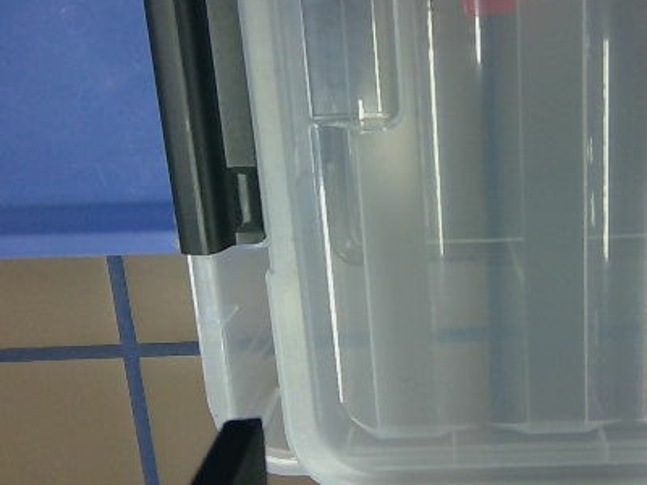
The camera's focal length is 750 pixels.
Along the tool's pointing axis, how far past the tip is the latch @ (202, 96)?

11.5 centimeters.

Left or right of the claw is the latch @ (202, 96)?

Left.

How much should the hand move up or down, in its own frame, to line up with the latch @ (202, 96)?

6.9 centimeters up.

